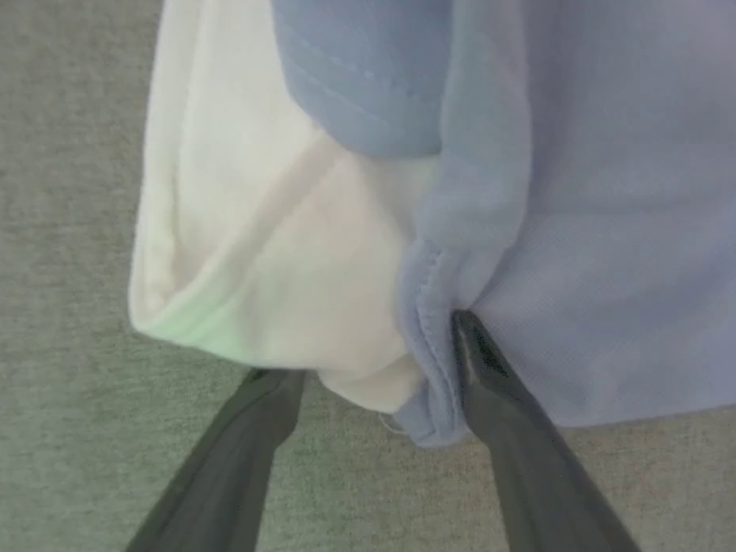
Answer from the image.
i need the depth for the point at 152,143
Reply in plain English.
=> It's roughly 3 inches from the lens.
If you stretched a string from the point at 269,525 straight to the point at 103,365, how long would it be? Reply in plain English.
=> approx 2 inches
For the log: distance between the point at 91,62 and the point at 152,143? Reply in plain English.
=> Around 1 inch, point to point.
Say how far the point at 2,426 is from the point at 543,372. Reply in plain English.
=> approx 5 inches
